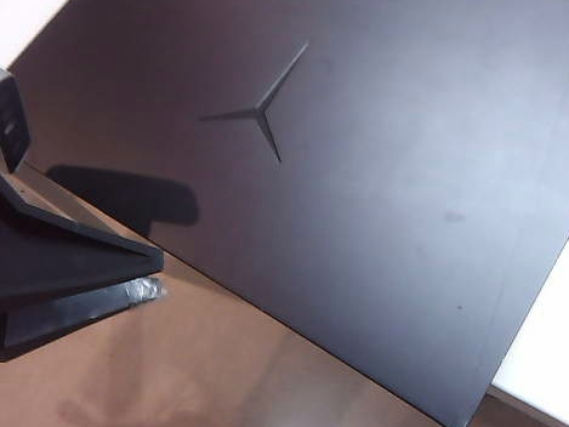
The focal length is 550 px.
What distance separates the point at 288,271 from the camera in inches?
10.81

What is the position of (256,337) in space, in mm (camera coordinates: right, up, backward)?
(-54, -241, -1062)

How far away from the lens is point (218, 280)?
0.927ft

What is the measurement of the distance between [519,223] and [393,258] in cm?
6.1

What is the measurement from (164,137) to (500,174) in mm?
192

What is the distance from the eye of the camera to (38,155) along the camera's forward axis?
35.0 cm

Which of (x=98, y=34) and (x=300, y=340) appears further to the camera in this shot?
(x=300, y=340)

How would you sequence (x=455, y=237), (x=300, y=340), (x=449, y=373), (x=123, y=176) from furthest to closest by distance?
(x=300, y=340) > (x=123, y=176) > (x=455, y=237) > (x=449, y=373)

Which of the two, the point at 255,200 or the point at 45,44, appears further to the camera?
the point at 45,44

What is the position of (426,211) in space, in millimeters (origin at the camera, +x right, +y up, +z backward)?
(70, 1, -270)

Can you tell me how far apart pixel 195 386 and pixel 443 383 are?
0.889 meters

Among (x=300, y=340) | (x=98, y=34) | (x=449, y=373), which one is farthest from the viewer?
(x=300, y=340)

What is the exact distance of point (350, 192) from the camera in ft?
0.941

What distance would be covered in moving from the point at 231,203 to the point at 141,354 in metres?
0.890

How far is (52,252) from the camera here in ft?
0.771

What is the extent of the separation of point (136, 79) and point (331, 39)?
127 mm

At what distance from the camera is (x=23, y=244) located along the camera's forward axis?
0.231 meters

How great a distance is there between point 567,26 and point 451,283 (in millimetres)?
168

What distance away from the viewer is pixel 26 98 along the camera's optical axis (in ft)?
1.239

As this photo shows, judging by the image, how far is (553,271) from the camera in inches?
10.63

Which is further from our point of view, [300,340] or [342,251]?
[300,340]

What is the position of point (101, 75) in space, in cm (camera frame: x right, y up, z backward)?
(-11.9, 8.9, -37.2)

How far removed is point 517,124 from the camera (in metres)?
0.280
